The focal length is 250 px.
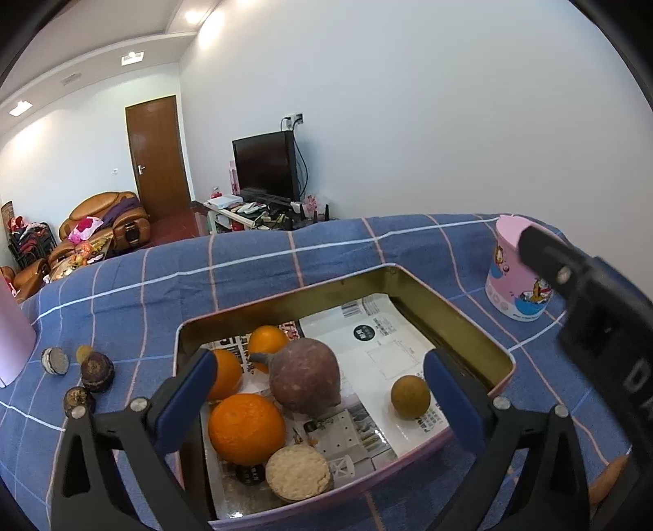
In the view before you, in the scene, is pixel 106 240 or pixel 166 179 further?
pixel 166 179

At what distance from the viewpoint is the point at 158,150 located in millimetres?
3001

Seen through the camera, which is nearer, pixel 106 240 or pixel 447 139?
pixel 447 139

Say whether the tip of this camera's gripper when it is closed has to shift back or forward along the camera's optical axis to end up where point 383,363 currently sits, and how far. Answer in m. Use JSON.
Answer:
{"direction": "forward", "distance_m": 0.056}

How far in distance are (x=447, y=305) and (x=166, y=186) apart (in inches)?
172.28

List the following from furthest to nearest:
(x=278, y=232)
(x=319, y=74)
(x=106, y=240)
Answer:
(x=106, y=240), (x=319, y=74), (x=278, y=232)

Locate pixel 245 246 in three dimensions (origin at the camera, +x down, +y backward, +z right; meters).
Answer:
(-0.034, -0.256, -0.079)

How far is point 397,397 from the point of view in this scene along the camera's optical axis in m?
0.142

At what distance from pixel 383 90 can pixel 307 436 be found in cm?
124.6

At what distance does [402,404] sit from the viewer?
13.8 cm

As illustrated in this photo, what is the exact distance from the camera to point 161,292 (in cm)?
23.0

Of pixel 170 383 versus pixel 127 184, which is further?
pixel 127 184

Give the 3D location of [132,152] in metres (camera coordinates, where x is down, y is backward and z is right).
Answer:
(-1.967, -2.699, -2.911)

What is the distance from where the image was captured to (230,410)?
122 mm

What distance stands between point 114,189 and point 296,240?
4201 millimetres

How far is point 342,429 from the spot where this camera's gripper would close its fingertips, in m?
0.066

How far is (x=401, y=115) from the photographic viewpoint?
878 mm

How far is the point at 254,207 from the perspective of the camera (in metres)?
1.694

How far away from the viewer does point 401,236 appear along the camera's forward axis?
0.269m

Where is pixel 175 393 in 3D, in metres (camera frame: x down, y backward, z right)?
(0.039, -0.069, -0.049)

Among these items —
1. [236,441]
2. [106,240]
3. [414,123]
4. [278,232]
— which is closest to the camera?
[236,441]

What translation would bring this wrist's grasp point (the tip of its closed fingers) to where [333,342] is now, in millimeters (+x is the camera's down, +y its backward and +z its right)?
(19, -79, 12)

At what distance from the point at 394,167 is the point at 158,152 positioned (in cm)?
384.6

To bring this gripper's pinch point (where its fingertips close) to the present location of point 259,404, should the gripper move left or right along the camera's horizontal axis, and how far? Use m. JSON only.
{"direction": "left", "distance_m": 0.034}

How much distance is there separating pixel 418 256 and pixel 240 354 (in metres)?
0.209

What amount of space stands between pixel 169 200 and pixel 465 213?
415.9 centimetres

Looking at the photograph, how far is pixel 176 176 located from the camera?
338.9 cm
